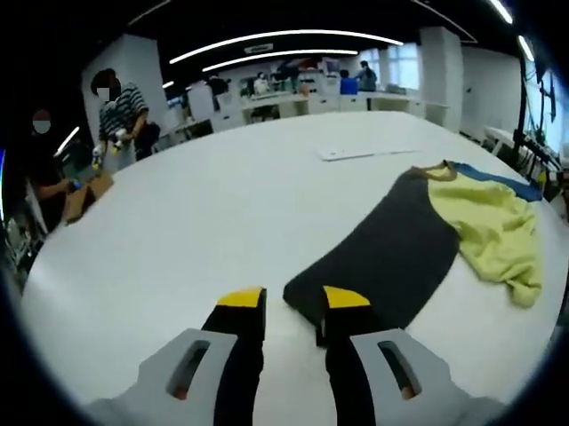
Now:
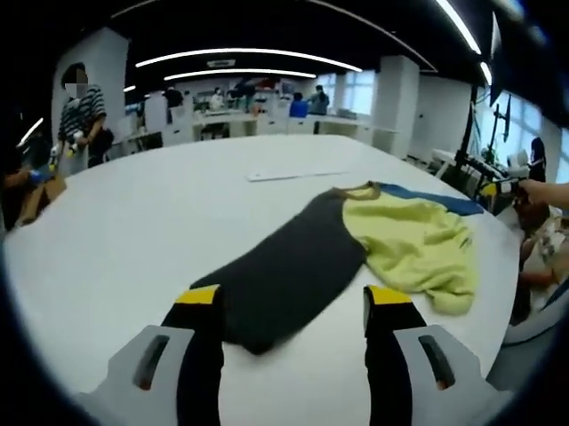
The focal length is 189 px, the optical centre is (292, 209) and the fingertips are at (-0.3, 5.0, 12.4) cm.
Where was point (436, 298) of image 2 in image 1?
[515, 289]
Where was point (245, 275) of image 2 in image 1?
[347, 264]
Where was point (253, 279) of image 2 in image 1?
[358, 269]
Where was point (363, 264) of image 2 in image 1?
[458, 250]
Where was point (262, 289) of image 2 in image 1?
[369, 281]
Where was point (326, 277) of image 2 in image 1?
[428, 265]
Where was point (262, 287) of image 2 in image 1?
[369, 278]
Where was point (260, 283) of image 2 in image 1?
[365, 274]
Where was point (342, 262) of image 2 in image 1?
[440, 248]
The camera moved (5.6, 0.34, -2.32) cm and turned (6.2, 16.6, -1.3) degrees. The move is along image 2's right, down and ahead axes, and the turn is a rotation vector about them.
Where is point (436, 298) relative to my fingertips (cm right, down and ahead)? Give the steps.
In image 1: (515, 289)
Lens distortion: too large to triangulate
Depth ~ 16.9 cm
Right of the camera ~ 18.6 cm
Down from the camera ~ 11.4 cm
From the fingertips = (right, down, depth) - fingertips = (18.6, 11.4, 16.9) - (-0.3, 5.0, 12.4) = (18.9, 6.4, 4.5) cm
Between the fingers? no
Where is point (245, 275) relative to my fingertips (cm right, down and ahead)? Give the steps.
In image 1: (347, 264)
Lens distortion: too large to triangulate
Depth ~ 20.6 cm
Right of the camera ~ -5.4 cm
Down from the camera ~ 7.7 cm
From the fingertips = (right, down, depth) - fingertips = (-5.4, 7.7, 20.6) - (-0.3, 5.0, 12.4) = (-5.1, 2.7, 8.2) cm
Between the fingers? no
